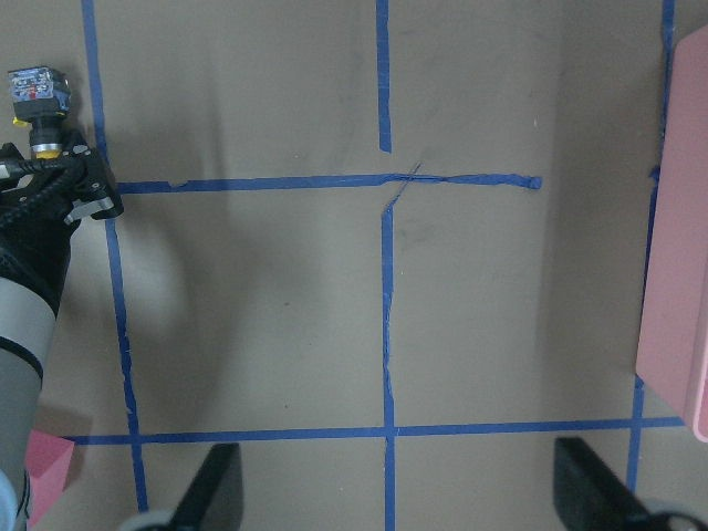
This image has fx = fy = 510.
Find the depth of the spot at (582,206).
The depth is 44.8 centimeters.
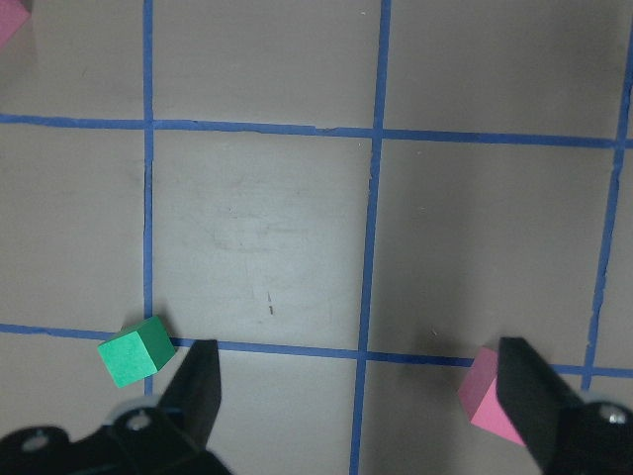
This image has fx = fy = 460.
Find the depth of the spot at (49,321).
The depth is 52.2 centimeters.
